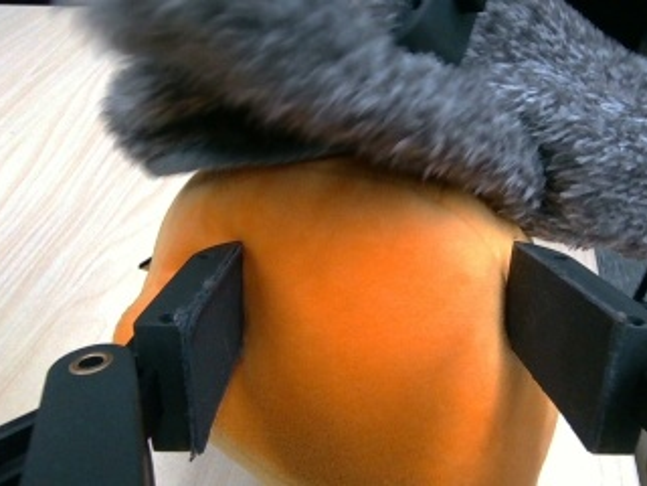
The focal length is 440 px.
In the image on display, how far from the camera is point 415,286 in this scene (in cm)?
8.7

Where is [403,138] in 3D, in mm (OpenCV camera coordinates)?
(17, -22, 92)

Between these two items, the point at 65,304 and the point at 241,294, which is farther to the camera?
the point at 65,304

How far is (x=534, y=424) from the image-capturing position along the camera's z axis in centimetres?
9.4

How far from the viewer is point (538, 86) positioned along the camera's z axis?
10.8 centimetres

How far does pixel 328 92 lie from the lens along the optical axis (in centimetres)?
8.4

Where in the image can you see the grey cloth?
(395, 92)

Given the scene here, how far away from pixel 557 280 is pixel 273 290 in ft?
0.182

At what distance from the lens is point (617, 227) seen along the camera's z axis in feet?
0.360

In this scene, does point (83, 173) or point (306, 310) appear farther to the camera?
point (83, 173)

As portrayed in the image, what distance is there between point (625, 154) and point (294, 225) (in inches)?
3.31

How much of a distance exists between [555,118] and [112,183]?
25.8 cm

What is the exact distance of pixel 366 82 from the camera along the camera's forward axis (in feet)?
0.278

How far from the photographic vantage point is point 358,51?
8.3 cm

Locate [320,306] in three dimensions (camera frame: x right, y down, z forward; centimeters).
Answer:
(-0.1, 1.3, 8.9)

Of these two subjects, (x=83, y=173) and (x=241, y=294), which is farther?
(x=83, y=173)

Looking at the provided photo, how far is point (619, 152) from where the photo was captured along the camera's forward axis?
0.346ft

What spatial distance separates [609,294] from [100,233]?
25.2 cm
